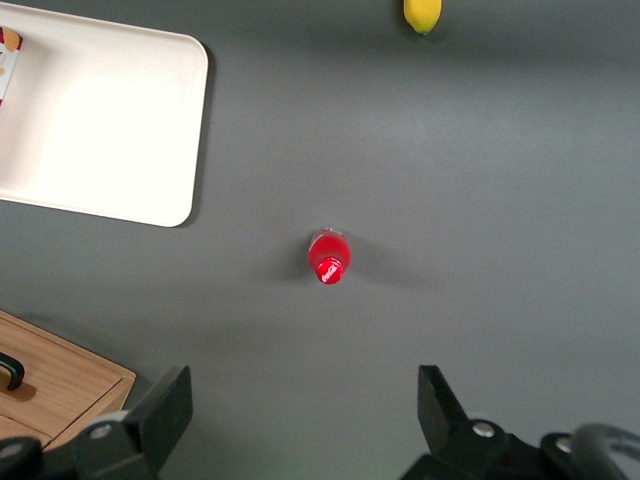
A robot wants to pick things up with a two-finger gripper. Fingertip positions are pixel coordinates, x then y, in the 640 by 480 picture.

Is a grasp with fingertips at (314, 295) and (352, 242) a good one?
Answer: Yes

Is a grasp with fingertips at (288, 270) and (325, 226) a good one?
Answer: No

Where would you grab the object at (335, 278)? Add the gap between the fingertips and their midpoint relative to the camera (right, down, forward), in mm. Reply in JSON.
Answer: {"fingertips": [[311, 238], [348, 290]], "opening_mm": 74, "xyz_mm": [6, 28, 447]}

